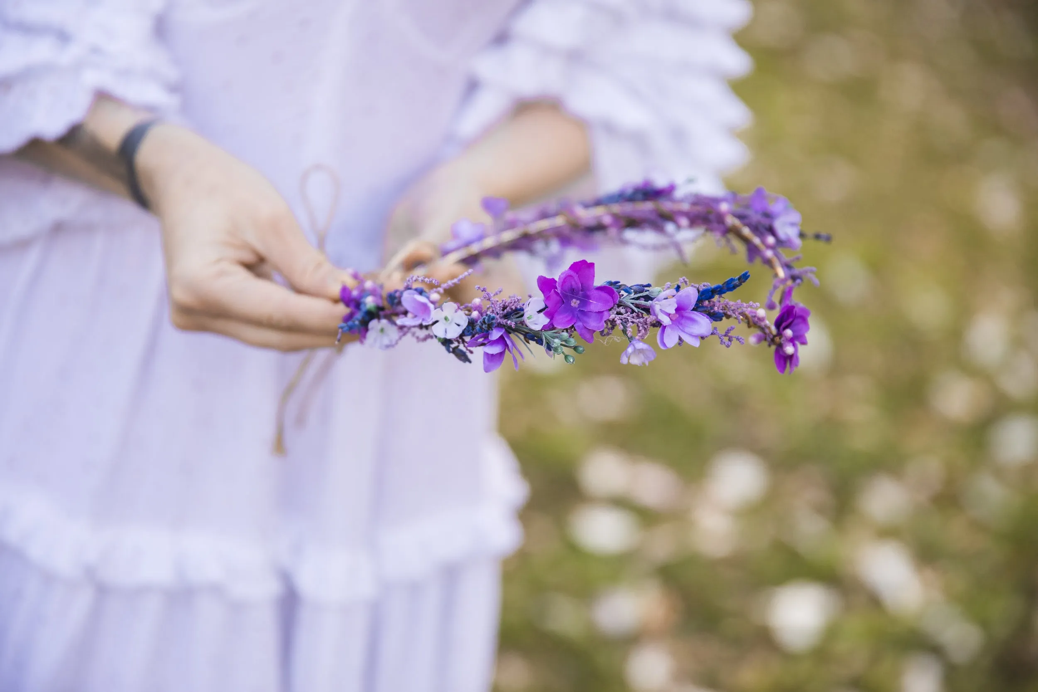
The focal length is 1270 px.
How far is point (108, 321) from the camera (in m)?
0.657
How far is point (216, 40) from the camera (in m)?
0.635
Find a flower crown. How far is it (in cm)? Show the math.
Pixel: (605, 298)
Opposite edges: (348, 310), (825, 235)
Size in the image = √((825 − 348)² + (310 − 235)²) = 483 px
Physical size ≈ 20.0 cm
Depth = focal length × physical size / size in the image = 1270 × 20.0 / 483 = 52.6 cm
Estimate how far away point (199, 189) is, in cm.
59.0
